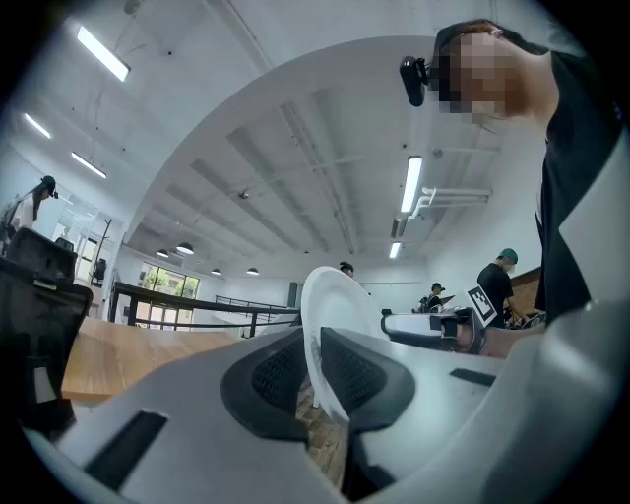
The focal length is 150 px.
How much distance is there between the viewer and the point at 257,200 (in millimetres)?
4056

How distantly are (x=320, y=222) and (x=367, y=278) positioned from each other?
3.04 m

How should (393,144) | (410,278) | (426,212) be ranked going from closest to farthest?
(393,144) → (426,212) → (410,278)

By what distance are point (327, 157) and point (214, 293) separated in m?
8.81

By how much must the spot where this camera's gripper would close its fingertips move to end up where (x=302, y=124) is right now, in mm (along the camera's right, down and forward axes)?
(-156, -1920, 1647)

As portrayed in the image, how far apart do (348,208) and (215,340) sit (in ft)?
11.98

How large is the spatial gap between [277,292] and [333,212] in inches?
197.15

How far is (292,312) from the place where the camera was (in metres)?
2.82

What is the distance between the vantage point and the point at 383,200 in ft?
10.46

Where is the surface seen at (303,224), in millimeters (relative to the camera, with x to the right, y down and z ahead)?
(-295, -916, 4681)

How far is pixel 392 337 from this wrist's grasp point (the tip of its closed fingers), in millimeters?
137

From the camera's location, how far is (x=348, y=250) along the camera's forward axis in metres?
5.86

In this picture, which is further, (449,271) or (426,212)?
(449,271)

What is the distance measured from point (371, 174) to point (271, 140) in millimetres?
1981

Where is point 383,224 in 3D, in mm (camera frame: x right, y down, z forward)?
(2090, -857, 4153)

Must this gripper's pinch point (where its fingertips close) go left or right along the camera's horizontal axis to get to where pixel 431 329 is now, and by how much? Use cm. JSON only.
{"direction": "right", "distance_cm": 14.7}

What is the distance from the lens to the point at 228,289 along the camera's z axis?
7.75 m

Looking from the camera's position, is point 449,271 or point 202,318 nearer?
point 449,271

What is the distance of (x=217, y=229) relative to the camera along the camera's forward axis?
5.41m

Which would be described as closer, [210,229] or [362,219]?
[362,219]

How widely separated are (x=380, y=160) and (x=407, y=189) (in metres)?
0.73

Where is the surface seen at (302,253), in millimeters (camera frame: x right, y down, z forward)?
(-495, -11, 7157)

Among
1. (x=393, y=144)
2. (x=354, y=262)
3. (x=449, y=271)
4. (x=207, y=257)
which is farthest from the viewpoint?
(x=207, y=257)

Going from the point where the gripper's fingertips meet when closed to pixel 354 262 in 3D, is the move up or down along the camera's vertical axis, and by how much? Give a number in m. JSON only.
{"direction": "down", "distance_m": 0.318}

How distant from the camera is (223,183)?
3.39 m

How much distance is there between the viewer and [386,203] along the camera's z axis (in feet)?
10.70

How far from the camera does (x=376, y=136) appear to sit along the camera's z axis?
1.87 meters
